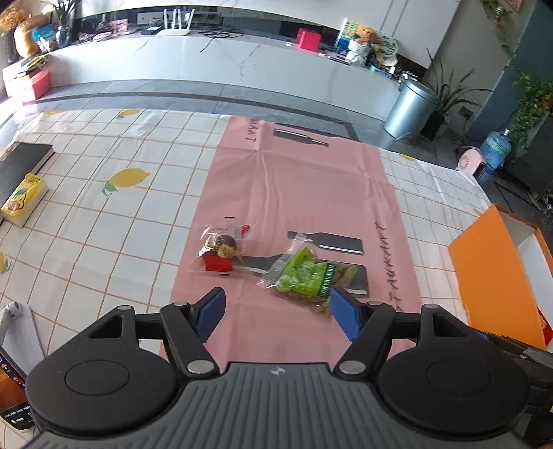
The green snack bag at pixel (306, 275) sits 9.8 inches from the camera.
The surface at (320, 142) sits 17.3 inches from the camera.
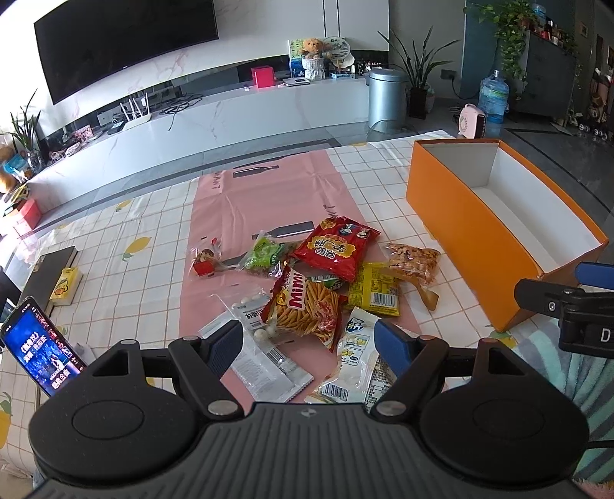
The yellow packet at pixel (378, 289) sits 13.7 inches from the camera.
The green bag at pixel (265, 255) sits 15.2 inches from the camera.
